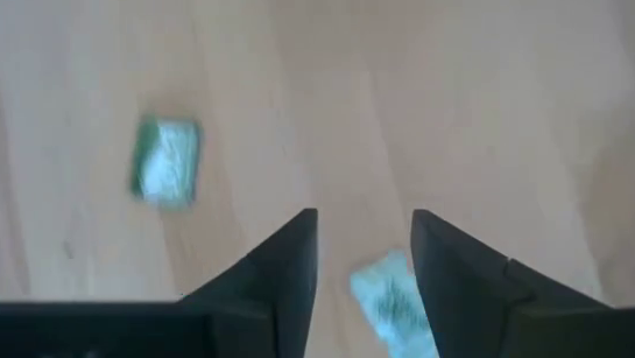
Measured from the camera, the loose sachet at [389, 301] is 21 cm away.
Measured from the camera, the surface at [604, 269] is 20 cm away.
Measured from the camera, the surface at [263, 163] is 23 cm away.
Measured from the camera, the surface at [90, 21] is 25 cm away.
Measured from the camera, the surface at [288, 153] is 22 cm away.
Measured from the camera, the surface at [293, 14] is 23 cm away.
